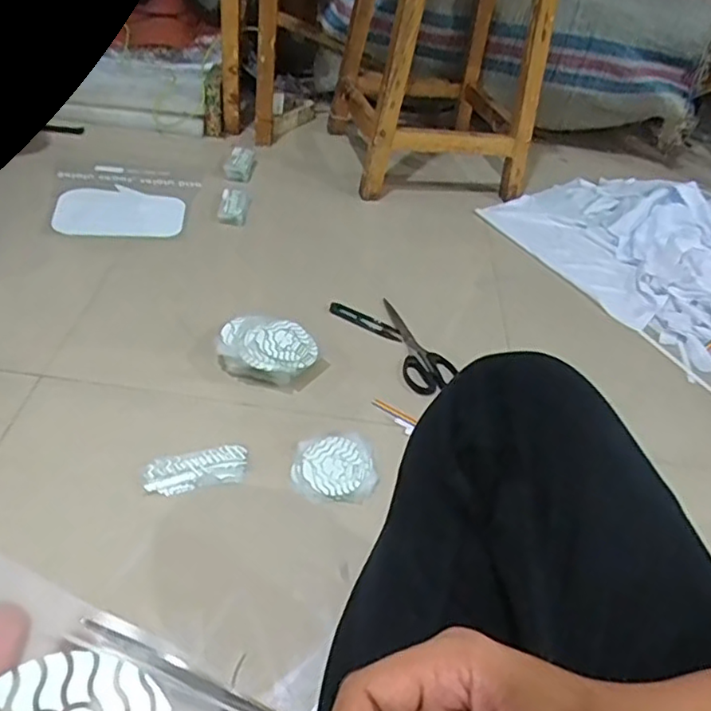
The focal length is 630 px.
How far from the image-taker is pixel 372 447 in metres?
0.74

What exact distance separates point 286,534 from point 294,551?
0.02 m

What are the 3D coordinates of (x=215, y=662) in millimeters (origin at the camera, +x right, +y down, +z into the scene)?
(-122, 267, 547)

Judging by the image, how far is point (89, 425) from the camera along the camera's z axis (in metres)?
0.73

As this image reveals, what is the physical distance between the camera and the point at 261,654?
55.9cm

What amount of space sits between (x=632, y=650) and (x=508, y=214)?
3.136 feet

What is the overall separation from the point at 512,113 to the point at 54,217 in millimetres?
858

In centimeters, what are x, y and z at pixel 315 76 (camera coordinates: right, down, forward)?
(-9.5, -65.6, 148.2)

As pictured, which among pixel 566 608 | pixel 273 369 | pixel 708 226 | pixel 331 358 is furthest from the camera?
pixel 708 226

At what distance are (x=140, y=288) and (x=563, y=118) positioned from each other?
1.05 m

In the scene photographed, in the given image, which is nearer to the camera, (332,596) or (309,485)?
(332,596)

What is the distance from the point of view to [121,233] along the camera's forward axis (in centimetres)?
100.5

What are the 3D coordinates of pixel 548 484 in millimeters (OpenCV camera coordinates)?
(129, 86, 420)

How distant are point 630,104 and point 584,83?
0.376ft

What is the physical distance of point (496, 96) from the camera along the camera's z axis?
4.371 ft

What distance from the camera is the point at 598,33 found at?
1297 millimetres

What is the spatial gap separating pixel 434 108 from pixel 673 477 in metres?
1.02

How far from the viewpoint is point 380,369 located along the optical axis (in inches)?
33.56

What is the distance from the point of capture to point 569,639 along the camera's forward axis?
0.38 m

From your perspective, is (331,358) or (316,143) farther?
(316,143)

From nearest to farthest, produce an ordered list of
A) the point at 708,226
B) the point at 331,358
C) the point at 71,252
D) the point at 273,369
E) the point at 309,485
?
the point at 309,485
the point at 273,369
the point at 331,358
the point at 71,252
the point at 708,226

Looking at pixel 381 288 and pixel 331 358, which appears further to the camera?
pixel 381 288

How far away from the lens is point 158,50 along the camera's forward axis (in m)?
1.24
